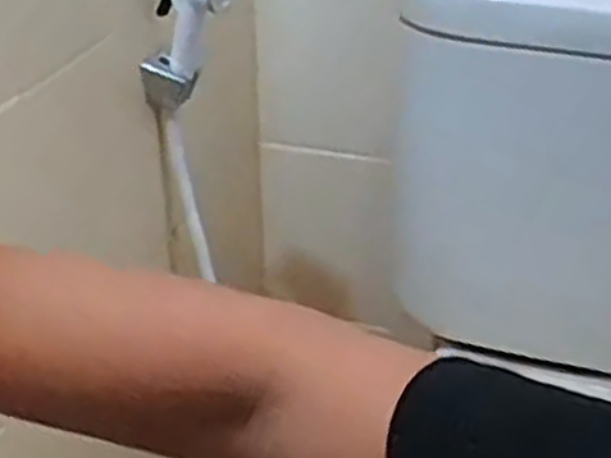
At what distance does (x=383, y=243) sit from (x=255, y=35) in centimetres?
32.5

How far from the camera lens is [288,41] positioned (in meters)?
1.07

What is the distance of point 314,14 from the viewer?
996 millimetres

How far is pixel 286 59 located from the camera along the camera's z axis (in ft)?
3.61

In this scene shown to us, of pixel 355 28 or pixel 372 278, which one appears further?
pixel 372 278

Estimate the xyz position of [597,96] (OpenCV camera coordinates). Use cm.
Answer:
(26.7, -12.1, 87.2)

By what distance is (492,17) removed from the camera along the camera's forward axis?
33.03 inches

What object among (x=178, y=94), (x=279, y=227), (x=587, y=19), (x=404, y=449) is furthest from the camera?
(x=279, y=227)

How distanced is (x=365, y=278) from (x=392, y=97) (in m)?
0.35

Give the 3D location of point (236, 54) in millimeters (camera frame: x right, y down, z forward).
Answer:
(-84, -211, 1148)

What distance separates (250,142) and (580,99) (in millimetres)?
488

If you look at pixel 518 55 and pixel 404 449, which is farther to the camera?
pixel 518 55

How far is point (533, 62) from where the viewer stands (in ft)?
2.81

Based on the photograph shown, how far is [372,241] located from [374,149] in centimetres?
16.2

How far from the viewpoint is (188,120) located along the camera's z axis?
1251 millimetres

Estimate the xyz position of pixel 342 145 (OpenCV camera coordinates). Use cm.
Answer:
(4.5, -10.2, 116.0)

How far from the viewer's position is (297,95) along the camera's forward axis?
113.6 centimetres

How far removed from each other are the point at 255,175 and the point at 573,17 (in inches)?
22.61

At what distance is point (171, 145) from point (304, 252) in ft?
1.40

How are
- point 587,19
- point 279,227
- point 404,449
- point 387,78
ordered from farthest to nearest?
point 279,227
point 387,78
point 587,19
point 404,449

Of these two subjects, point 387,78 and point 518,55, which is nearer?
point 518,55

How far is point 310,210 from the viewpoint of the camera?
49.97 inches

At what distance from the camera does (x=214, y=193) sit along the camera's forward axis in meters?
1.33
